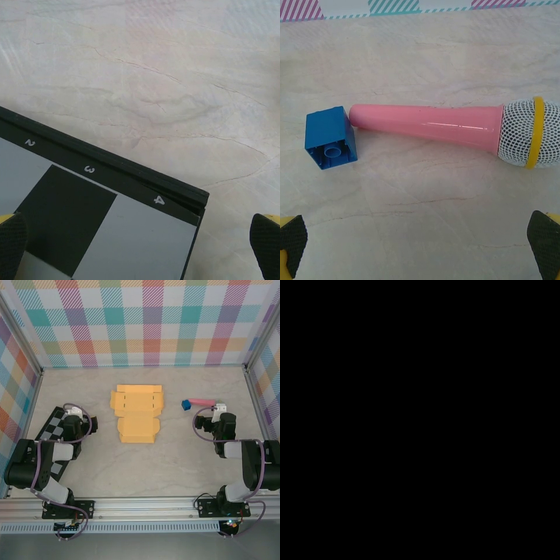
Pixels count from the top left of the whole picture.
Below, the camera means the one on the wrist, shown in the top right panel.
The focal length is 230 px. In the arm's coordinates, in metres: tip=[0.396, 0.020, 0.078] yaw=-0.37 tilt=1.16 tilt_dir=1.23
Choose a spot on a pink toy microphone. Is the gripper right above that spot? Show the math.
Pink toy microphone: pixel (452, 126)
Going straight down, the gripper lands at: (425, 264)
Offset right in the image ≈ 0.025 m
Offset up in the image ≈ 0.090 m
Image right, in the arm's axes = (cos(yaw), sin(yaw)) = (cos(-0.37), sin(-0.37)) = (0.932, -0.362)
Image up, in the arm's axes = (-sin(yaw), cos(yaw)) = (0.362, 0.932)
Move = offset right × image right + offset up × image up = 0.025 × (0.932, -0.362) + 0.090 × (0.362, 0.932) = (0.056, 0.075) m
New position = tip + move = (0.396, 0.020) + (0.056, 0.075) = (0.452, 0.095) m
Length of the move = √(0.056² + 0.075²) = 0.094 m
Lined up (within 0.02 m)? 0.094 ≥ 0.02, so no
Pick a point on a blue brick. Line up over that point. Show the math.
Blue brick: pixel (330, 136)
Going straight down, the gripper lands at: (425, 264)
Offset right in the image ≈ -0.069 m
Offset up in the image ≈ 0.083 m
Image right, in the arm's axes = (cos(yaw), sin(yaw)) = (cos(-0.37), sin(-0.37)) = (0.932, -0.362)
Image up, in the arm's axes = (-sin(yaw), cos(yaw)) = (0.362, 0.932)
Move = offset right × image right + offset up × image up = -0.069 × (0.932, -0.362) + 0.083 × (0.362, 0.932) = (-0.034, 0.102) m
New position = tip + move = (0.396, 0.020) + (-0.034, 0.102) = (0.362, 0.122) m
Length of the move = √((-0.034)² + 0.102²) = 0.108 m
Lined up to begin with (within 0.02 m)? 0.108 ≥ 0.02, so no
